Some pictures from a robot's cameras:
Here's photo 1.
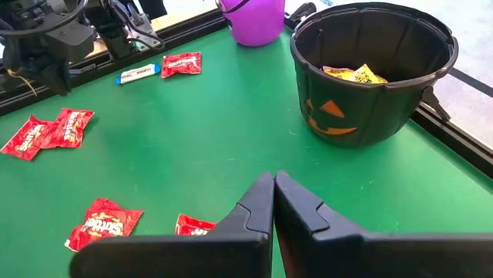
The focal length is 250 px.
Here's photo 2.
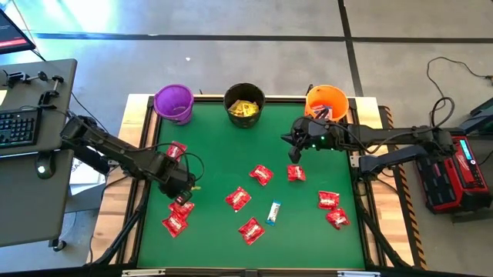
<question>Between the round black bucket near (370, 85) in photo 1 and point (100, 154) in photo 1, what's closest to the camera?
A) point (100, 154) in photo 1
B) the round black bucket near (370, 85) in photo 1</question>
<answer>B</answer>
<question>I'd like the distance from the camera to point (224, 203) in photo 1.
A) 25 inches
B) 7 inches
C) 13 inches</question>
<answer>C</answer>
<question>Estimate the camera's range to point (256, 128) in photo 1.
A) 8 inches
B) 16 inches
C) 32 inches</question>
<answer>B</answer>
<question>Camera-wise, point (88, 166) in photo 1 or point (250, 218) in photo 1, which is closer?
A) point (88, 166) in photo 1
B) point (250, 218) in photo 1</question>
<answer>B</answer>
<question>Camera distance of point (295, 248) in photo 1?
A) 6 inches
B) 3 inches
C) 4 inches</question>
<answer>B</answer>
